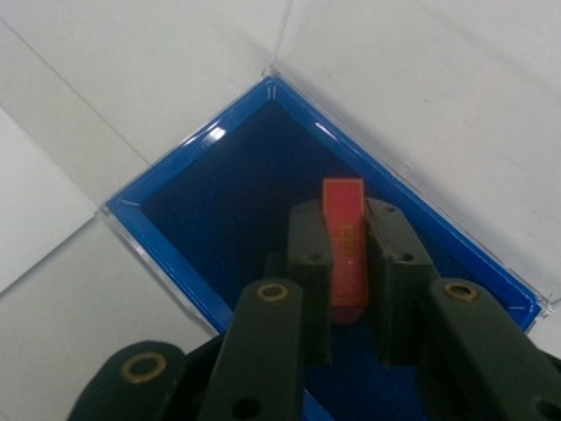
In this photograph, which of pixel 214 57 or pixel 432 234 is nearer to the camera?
pixel 432 234

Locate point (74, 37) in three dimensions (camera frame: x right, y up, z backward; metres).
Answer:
(-0.098, 0.082, -0.187)

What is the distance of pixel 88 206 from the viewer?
155 millimetres

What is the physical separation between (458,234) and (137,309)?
11.8cm

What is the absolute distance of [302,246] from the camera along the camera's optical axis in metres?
0.084

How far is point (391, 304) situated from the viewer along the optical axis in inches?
2.96

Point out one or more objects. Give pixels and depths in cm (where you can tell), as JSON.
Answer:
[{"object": "clear lid", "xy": [482, 123]}, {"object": "box", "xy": [227, 200], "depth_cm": 13.8}]

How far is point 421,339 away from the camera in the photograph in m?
0.074

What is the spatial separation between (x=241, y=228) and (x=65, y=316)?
71mm

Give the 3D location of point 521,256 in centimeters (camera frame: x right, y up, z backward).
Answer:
(9.6, -1.8, -14.4)

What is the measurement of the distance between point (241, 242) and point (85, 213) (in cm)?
6.8

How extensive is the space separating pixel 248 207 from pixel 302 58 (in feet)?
0.281

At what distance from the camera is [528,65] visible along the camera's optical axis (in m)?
0.175

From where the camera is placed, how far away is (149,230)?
0.443ft

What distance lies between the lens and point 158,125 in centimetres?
16.9

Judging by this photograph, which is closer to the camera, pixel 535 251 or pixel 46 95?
pixel 535 251

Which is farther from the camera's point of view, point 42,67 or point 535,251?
point 42,67

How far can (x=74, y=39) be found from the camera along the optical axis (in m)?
0.187
